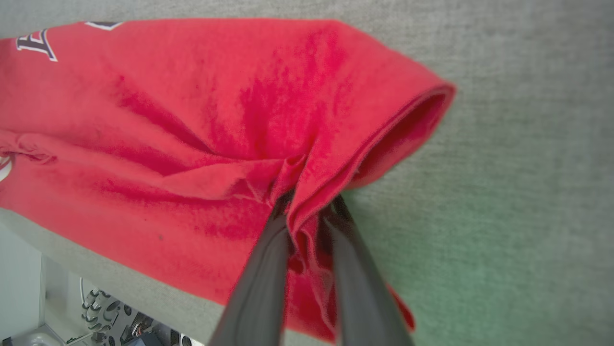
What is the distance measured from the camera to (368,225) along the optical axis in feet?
0.30

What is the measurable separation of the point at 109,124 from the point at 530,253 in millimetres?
196

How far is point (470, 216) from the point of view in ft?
0.25

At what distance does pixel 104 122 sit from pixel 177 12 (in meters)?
0.07

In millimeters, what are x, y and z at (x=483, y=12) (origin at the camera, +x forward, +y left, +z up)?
(68, -53, 47)

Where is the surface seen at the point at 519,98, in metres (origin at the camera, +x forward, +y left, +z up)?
(0.066, -0.063, 0.021)

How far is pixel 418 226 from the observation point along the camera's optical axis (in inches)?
3.33

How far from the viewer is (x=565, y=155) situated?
63mm

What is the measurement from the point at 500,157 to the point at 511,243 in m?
0.03

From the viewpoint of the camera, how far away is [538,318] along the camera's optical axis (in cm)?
7.1

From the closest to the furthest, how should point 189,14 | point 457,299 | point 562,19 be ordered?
point 562,19, point 457,299, point 189,14

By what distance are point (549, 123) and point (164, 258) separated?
0.18 m

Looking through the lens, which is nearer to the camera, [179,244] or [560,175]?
[560,175]

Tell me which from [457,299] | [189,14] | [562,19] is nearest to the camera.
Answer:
[562,19]

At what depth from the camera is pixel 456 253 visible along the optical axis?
80 millimetres

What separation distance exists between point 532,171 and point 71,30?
23.7 cm

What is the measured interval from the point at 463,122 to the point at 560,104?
0.03 m

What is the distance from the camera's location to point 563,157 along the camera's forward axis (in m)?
0.06

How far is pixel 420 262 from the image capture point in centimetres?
8.6

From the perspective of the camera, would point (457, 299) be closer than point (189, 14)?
Yes

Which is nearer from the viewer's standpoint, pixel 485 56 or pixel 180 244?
pixel 485 56

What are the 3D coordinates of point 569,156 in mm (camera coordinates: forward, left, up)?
(63, -75, 4)

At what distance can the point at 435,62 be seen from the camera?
0.07m
